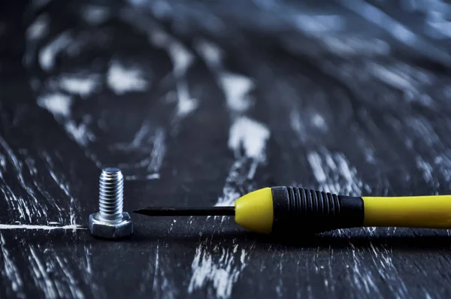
* **the bolt thread at column 111, row 194 - width (cm):** 0.7
* **the metal bolt at column 110, row 207 measured width (cm):** 1.1
* **the black rubber grip at column 314, row 210 width estimate (cm):** 1.2
* **the metal screwdriver shaft at column 187, row 211 real width (cm):** 0.2
* **the bolt thread at column 111, row 194 distance from viewpoint (cm):** 25.8
* **longest extent of the bolt thread at column 111, row 194 (cm):** 1.5
* **the metal bolt at column 110, row 207 tip-to-tip length (cm):** 2.0
* **d(the metal screwdriver shaft at column 187, row 211, the bolt thread at column 111, row 194) (cm):** 2.2
